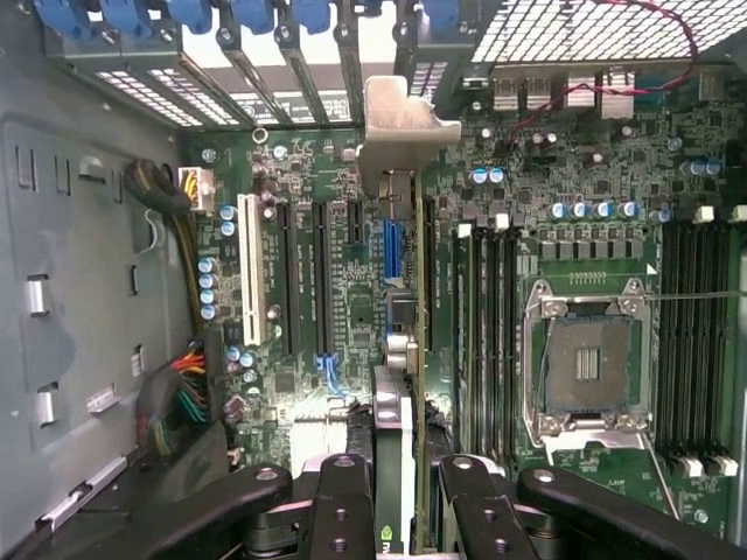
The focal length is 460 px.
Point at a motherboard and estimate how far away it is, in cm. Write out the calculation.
Location: (581, 238)
Edge pixels: (205, 321), (735, 314)
Size in the image = √((735 − 205)² + (321 − 314)²) = 530 px
Physical size ≈ 31.7 cm
Distance from the camera = focal length × physical size / size in the image = 460 × 31.7 / 530 = 27.5 cm
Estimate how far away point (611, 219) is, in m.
0.268
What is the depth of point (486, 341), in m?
0.274
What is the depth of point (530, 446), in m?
0.280
